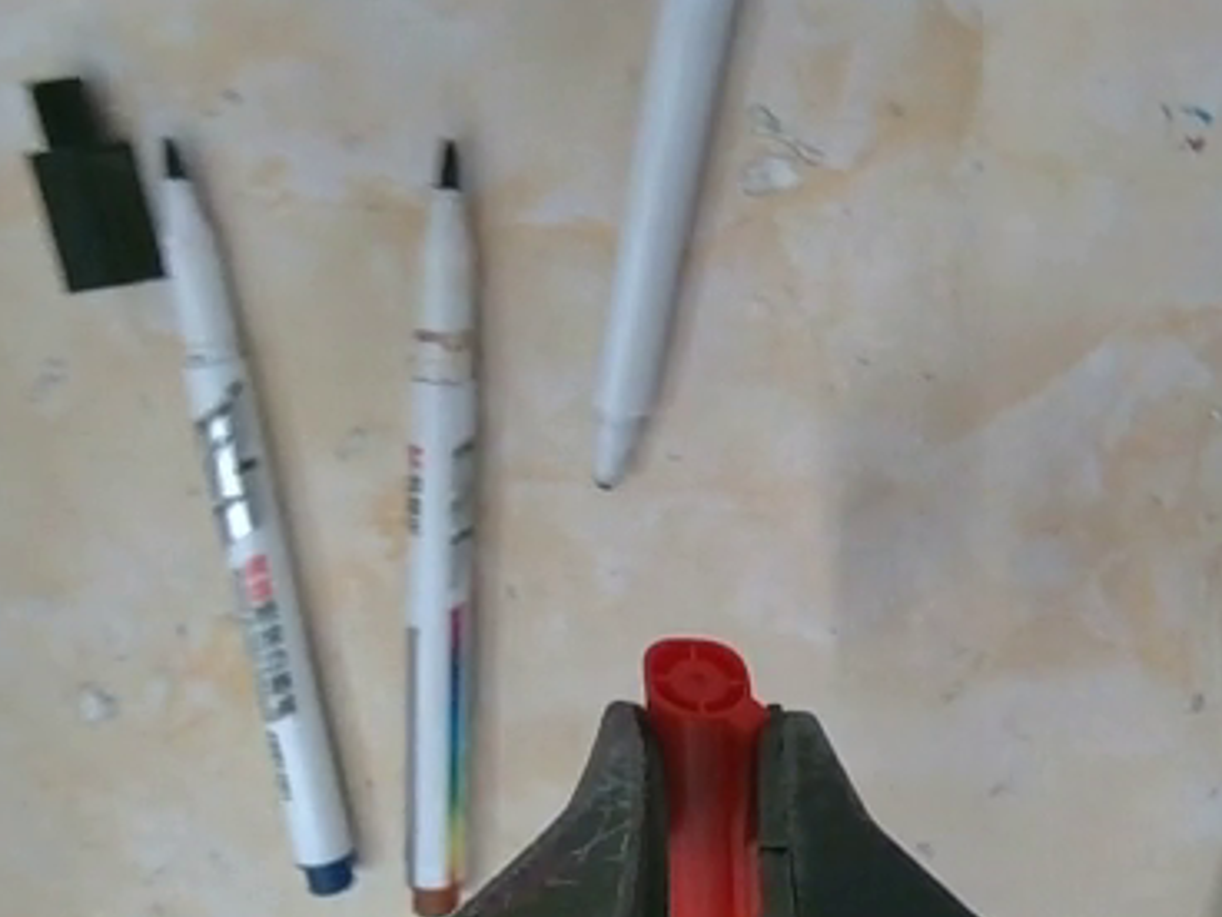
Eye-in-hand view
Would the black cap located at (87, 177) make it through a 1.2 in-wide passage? Yes.
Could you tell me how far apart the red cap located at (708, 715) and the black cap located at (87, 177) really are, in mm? Around 147 mm.
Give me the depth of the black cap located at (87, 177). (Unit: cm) I'd estimate 20.7 cm.
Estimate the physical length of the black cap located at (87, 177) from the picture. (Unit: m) I'd guess 0.033 m.
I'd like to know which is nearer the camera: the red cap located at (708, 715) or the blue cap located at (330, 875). I'd say the red cap.
